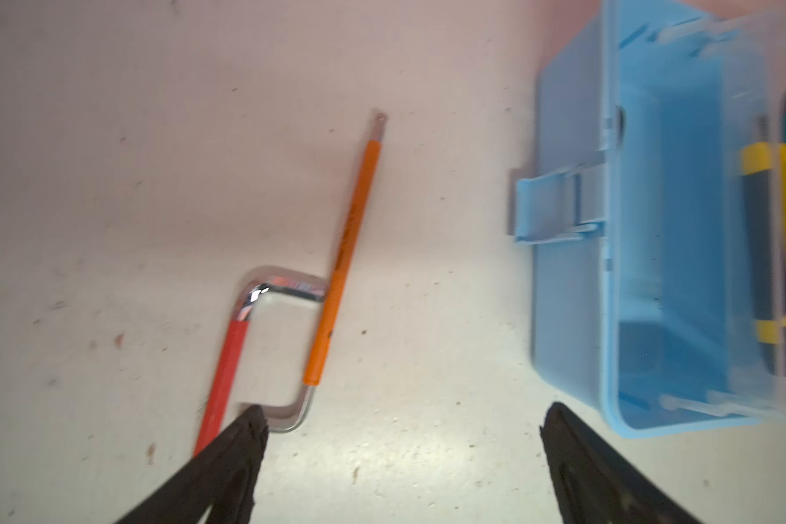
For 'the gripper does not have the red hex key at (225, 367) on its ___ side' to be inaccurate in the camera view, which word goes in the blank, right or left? Left.
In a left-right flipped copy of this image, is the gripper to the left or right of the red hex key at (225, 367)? Left.
